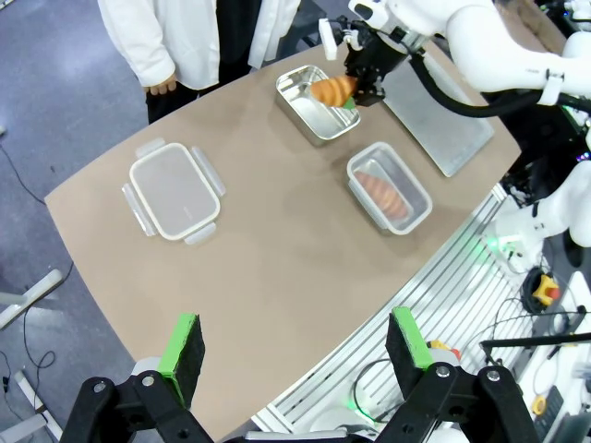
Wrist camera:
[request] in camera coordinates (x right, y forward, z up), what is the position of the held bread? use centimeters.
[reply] 6.6, 56.5, 24.3
